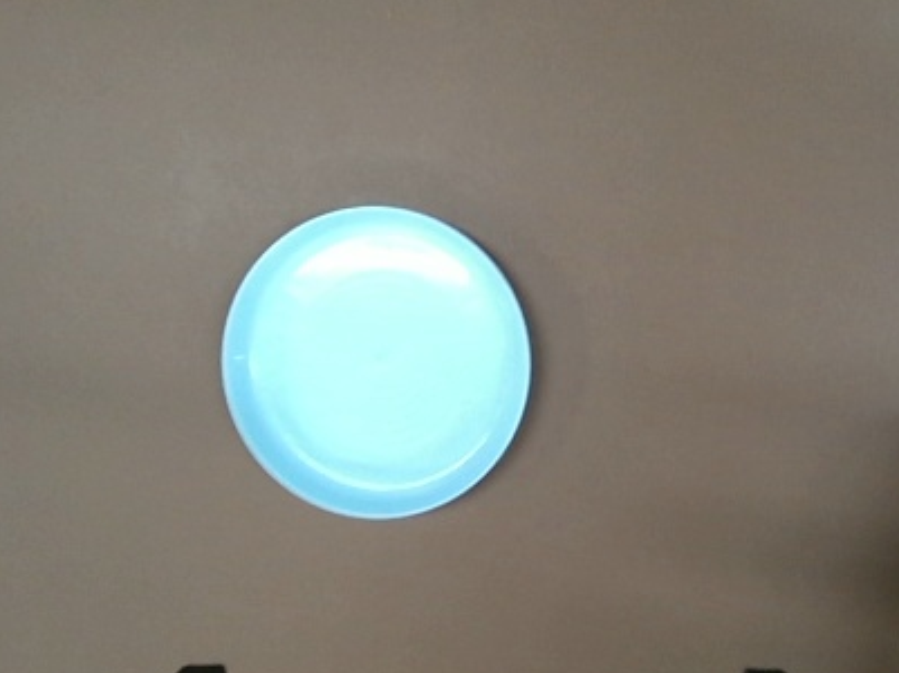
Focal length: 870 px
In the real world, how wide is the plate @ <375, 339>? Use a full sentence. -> The estimated width of the plate @ <375, 339> is 0.186 meters.
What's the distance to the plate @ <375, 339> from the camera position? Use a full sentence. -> The plate @ <375, 339> has a depth from the camera of 0.527 meters.
